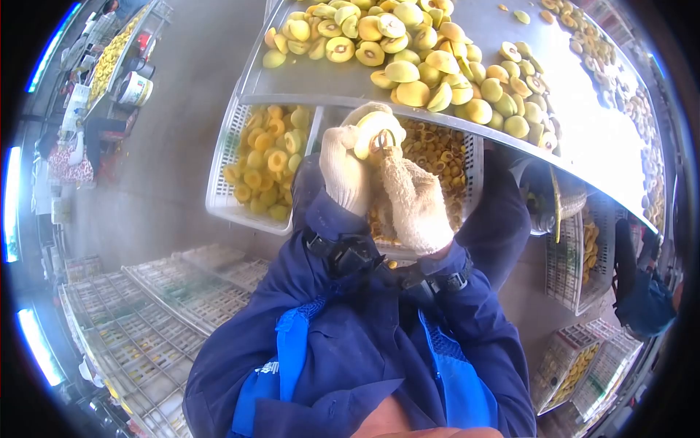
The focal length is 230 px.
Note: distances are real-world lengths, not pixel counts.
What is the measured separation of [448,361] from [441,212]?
19.1 centimetres

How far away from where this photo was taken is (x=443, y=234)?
0.264 metres

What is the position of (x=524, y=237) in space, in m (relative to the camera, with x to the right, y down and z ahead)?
(0.396, 0.050, 0.391)

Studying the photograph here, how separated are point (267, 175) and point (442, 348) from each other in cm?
70.8

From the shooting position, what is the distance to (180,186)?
1078 millimetres

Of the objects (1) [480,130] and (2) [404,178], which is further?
(1) [480,130]

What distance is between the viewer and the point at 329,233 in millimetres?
296

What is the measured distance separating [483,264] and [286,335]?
413 mm

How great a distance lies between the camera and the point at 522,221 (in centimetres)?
39.0

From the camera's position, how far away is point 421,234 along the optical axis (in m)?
0.254

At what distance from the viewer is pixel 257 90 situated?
19.50 inches

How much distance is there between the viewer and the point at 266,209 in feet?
2.553

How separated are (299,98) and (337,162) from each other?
0.292 meters

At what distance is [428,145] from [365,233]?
1.575ft

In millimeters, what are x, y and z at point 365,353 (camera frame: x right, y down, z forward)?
(20, 163, 229)

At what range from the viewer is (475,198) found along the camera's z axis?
1.823 feet

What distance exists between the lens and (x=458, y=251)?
10.44 inches

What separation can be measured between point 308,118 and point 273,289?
0.562 m

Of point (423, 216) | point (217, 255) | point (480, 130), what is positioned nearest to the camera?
point (423, 216)

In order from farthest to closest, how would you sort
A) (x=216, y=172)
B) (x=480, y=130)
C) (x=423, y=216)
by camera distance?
1. (x=216, y=172)
2. (x=480, y=130)
3. (x=423, y=216)

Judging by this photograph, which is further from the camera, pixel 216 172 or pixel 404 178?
pixel 216 172

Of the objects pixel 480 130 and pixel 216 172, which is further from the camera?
pixel 216 172

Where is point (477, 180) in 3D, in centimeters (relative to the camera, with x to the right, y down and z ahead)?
(36.1, -9.7, 55.3)
